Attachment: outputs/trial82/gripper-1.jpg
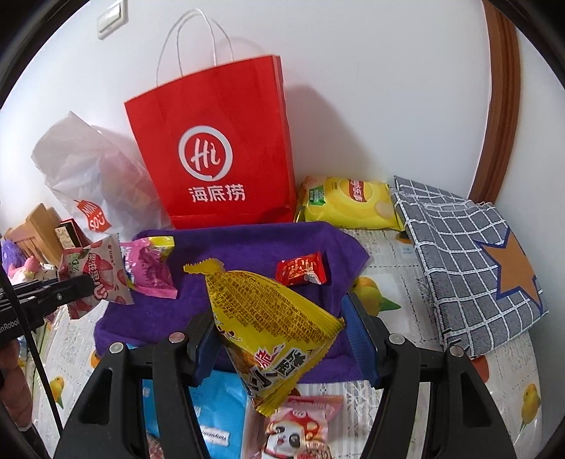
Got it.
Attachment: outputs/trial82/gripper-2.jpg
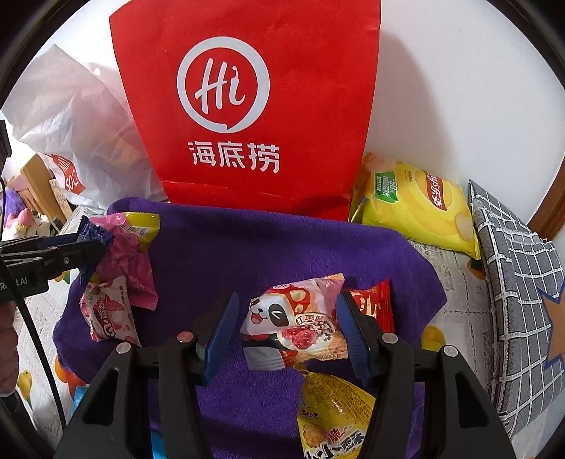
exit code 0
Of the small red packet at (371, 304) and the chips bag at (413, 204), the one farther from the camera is the chips bag.
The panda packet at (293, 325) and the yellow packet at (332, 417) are 5.5 cm apart.
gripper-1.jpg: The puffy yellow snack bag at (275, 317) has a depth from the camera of 8.7 cm.
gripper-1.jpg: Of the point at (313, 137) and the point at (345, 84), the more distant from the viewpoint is the point at (313, 137).
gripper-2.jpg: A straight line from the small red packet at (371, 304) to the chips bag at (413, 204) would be 12.5 cm long.
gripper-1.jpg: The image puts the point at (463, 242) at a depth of 28.3 cm.
